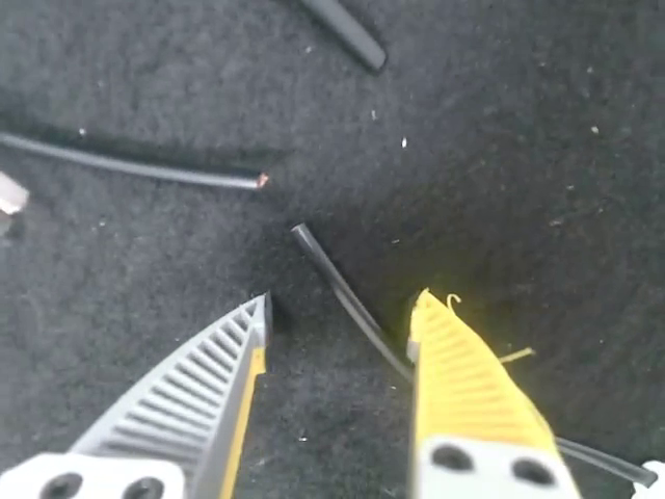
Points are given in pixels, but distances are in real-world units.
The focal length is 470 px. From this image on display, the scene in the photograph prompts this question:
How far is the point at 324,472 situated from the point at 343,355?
0.038 meters

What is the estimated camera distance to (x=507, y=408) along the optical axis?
85mm

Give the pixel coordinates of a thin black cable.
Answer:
(333,277)

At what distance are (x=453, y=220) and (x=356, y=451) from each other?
0.228ft

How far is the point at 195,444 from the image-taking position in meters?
0.080

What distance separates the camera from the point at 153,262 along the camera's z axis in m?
0.110

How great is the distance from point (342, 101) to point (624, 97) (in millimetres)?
61

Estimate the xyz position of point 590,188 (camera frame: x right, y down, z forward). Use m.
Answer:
(0.062, -0.012, 0.109)

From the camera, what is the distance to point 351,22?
9.3cm

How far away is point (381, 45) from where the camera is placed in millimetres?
95

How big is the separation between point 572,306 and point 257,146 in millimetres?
87

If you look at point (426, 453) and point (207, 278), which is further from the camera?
point (207, 278)

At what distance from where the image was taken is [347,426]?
0.420 feet

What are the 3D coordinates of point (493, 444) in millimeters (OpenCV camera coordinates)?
(28, 32, 76)

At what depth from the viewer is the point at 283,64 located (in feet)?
0.314

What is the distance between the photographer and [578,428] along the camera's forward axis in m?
0.133

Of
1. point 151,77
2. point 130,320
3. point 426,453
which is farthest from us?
point 130,320
